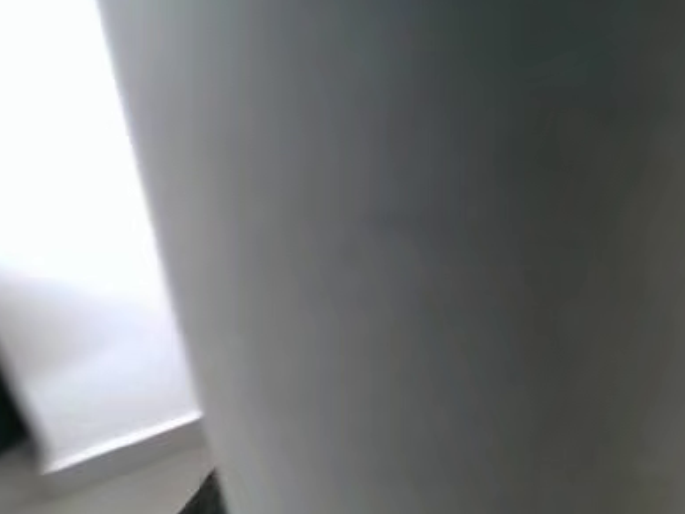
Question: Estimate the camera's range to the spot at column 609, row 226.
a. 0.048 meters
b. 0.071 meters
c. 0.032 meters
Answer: a. 0.048 meters

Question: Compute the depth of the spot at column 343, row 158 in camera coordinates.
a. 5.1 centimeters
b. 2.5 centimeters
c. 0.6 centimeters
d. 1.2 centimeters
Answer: a. 5.1 centimeters

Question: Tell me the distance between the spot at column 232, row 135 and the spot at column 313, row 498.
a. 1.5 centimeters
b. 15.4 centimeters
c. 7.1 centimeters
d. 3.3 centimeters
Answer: d. 3.3 centimeters

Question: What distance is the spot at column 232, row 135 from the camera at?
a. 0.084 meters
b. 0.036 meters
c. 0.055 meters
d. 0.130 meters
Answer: c. 0.055 meters

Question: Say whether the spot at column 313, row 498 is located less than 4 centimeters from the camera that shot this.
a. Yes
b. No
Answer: b. No

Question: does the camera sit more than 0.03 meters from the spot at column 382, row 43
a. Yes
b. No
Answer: a. Yes

